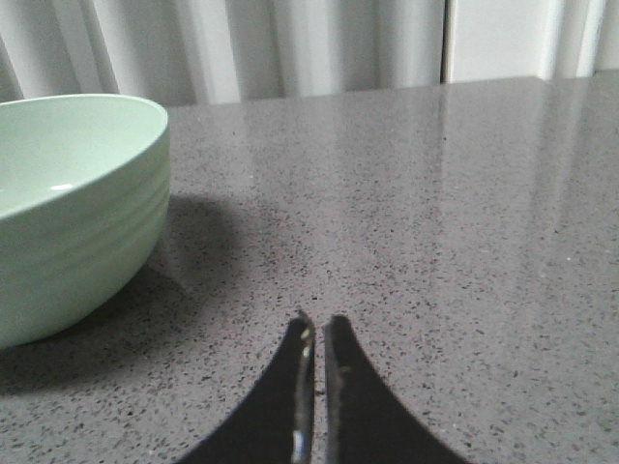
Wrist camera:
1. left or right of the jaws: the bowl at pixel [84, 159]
Relative to my fingers, the bowl at pixel [84, 159] is on my left.
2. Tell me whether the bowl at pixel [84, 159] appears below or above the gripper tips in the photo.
The bowl at pixel [84, 159] appears above the gripper tips in the photo.
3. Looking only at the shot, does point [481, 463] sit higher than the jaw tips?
No.
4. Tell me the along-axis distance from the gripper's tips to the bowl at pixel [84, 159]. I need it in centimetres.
In the pointing direction, the distance still to close between the jaws and the bowl at pixel [84, 159] is 23.6 centimetres.
